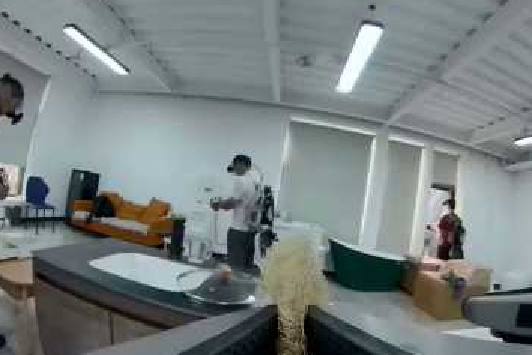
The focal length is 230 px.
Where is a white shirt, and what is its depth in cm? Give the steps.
Pixel: (244, 187)
Opposite edges: (242, 229), (245, 173)
Size in pixels = √((245 − 242)² + (229 − 173)²) = 56 px
Physical size ≈ 56.4 cm
Depth = focal length × physical size / size in pixels = 230 × 56.4 / 56 = 231.6 cm
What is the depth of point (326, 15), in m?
1.870
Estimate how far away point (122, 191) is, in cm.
360.7
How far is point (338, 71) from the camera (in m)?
2.803
